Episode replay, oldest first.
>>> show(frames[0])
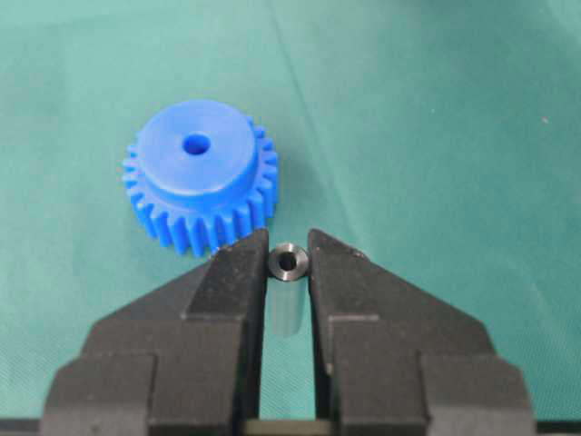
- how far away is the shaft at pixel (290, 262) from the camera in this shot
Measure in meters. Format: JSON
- {"value_m": 0.150}
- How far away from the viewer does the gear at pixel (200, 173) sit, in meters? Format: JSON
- {"value_m": 0.279}
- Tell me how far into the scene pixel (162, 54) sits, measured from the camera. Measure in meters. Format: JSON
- {"value_m": 0.384}
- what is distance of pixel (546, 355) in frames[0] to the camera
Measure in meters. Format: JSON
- {"value_m": 0.280}
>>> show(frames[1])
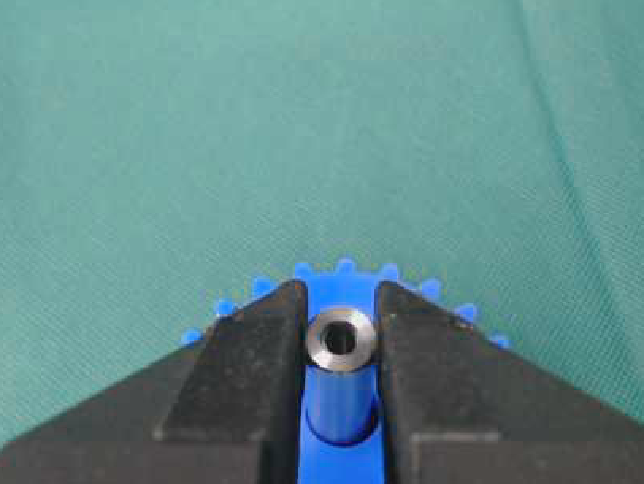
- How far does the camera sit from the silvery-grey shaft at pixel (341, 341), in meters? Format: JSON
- {"value_m": 0.150}
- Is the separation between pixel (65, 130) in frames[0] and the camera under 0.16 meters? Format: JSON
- {"value": false}
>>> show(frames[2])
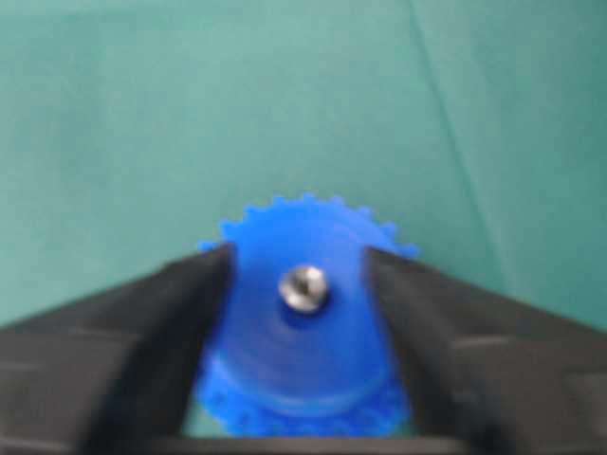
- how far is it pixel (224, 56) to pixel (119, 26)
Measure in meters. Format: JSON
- {"value_m": 0.050}
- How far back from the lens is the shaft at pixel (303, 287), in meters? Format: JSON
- {"value_m": 0.164}
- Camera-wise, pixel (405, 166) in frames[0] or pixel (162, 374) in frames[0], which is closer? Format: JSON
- {"value": "pixel (162, 374) in frames[0]"}
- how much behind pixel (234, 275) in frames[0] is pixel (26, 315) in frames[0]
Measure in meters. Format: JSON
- {"value_m": 0.173}
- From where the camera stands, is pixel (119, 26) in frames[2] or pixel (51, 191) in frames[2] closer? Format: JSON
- {"value": "pixel (51, 191) in frames[2]"}
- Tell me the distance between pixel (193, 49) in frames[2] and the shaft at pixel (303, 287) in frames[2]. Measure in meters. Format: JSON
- {"value_m": 0.143}
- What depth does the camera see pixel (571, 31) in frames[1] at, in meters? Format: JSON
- {"value_m": 0.290}
